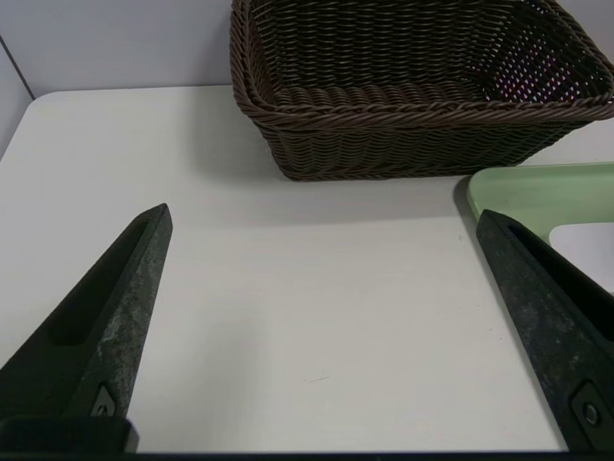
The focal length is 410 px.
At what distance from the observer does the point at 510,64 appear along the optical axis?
42.2 cm

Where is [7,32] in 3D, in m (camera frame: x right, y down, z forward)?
(-0.300, -0.198, 0.399)

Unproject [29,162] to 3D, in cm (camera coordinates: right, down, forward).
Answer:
(-26.6, -6.5, 38.2)

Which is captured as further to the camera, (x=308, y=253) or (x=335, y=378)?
(x=308, y=253)

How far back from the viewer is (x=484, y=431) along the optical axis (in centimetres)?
25.4

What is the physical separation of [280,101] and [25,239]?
268 mm

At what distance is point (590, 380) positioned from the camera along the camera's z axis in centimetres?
7.7

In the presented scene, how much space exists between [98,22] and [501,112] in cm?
38.2

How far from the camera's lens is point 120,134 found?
413 millimetres

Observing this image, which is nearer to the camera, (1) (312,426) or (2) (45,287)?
(1) (312,426)

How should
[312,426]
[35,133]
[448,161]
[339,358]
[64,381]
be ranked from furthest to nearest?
[35,133], [448,161], [339,358], [312,426], [64,381]

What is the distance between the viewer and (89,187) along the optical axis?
366mm

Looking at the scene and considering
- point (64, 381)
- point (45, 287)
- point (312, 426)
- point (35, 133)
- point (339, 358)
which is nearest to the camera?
point (64, 381)

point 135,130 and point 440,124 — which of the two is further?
point 135,130

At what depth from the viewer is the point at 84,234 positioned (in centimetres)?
33.3

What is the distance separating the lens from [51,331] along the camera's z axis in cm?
7.3

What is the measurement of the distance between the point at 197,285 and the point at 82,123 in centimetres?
24.4

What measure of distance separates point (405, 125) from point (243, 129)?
7.58 inches

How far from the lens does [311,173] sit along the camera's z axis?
0.366 m

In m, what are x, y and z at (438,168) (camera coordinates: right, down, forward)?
(0.118, -0.056, 0.376)

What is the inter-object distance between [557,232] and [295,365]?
0.219 m

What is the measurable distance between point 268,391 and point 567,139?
1.302 feet

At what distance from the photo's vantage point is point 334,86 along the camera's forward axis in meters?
0.453
